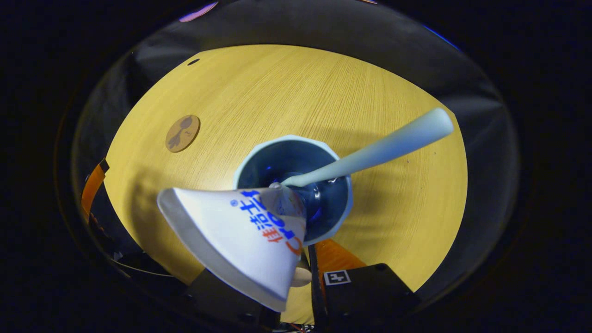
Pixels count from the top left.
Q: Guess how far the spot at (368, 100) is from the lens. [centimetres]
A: 21.6 cm.
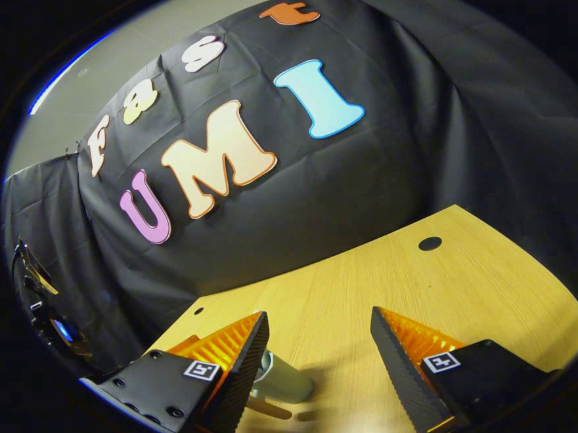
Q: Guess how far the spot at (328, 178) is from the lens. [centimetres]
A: 55.0 cm.
